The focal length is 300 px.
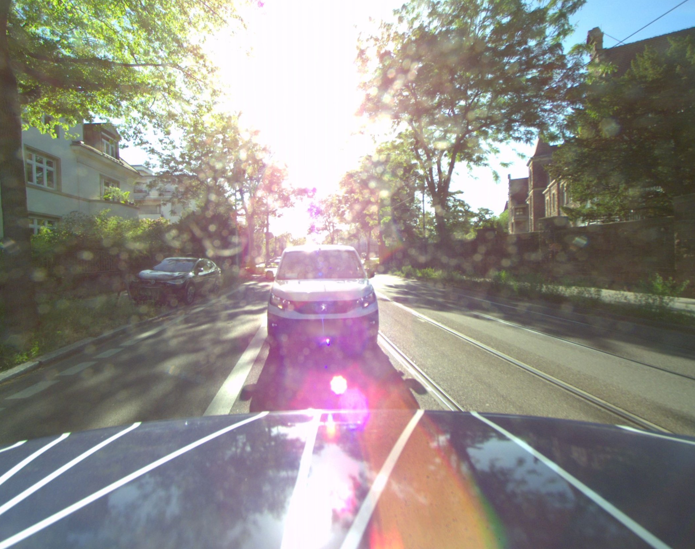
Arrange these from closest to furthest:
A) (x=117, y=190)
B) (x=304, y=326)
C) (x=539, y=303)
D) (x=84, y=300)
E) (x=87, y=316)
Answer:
(x=304, y=326) < (x=87, y=316) < (x=539, y=303) < (x=84, y=300) < (x=117, y=190)

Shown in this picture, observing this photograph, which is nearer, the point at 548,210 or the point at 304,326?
the point at 304,326

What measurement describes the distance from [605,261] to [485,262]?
270 inches

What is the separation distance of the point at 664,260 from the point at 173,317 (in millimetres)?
14487

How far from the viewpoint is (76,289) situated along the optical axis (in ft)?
32.6

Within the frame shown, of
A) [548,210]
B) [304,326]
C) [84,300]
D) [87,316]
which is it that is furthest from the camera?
[548,210]

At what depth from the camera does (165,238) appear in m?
20.7

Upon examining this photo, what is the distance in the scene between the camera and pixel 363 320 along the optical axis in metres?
4.48

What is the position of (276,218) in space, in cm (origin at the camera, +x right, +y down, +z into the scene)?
(-1020, -794, 4115)

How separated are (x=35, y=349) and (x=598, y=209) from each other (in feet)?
82.6

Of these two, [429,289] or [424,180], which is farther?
[424,180]

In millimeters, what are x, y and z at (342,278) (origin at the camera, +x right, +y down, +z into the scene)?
(-152, 66, 6345)

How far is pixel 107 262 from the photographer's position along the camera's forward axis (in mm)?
12013

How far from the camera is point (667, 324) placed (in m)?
6.82

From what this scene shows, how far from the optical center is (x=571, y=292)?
29.5ft

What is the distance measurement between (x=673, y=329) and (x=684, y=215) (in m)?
4.53

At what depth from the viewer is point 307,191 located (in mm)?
36423

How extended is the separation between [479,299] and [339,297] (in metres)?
8.45

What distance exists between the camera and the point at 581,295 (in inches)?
349

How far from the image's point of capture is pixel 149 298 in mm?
8828

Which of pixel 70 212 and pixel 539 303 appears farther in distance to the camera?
pixel 70 212

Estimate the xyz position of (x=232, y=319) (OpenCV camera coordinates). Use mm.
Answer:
(-3230, 1236, 8173)

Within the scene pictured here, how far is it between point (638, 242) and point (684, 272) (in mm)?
1504
